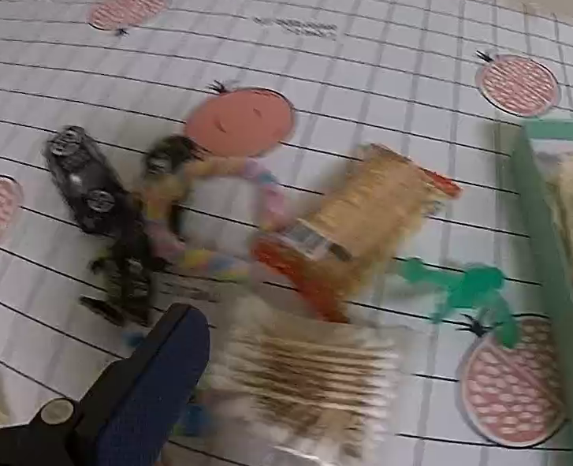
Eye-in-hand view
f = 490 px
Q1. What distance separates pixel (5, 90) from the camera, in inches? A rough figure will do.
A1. 13 inches

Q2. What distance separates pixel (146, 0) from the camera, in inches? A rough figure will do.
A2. 15 inches

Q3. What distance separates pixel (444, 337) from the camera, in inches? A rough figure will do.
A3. 9 inches

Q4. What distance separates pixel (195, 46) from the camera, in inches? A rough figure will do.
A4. 13 inches

